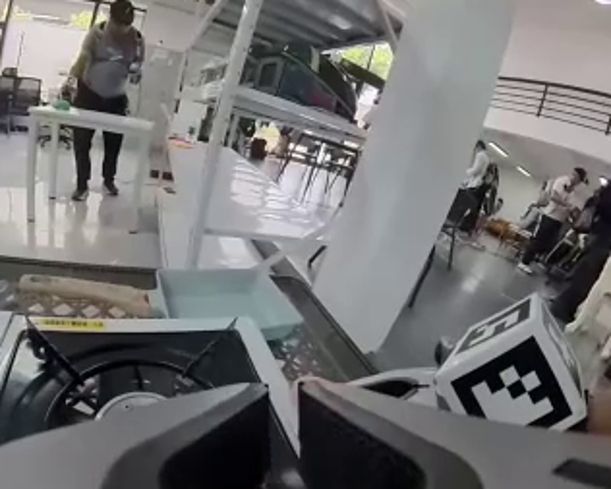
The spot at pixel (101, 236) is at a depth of 1708mm.
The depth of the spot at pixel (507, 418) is 126mm.
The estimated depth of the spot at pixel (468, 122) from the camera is 737mm.
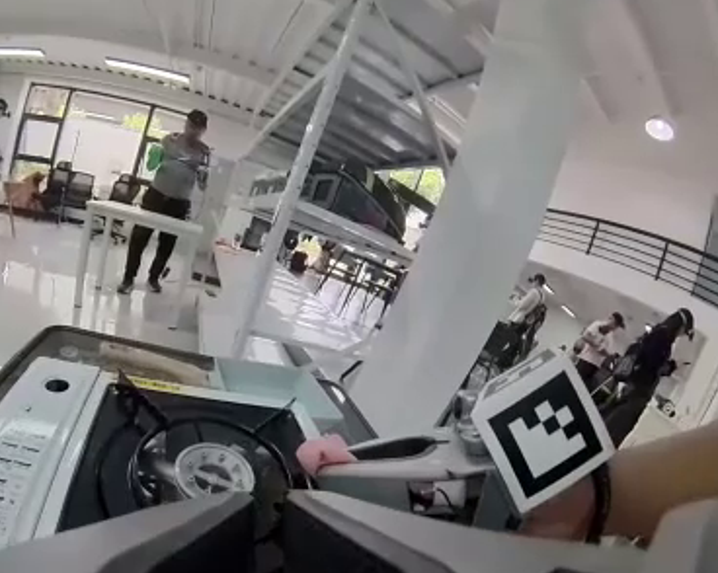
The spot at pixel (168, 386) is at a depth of 257mm.
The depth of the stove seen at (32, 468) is 87mm.
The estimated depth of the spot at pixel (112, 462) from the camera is 135mm.
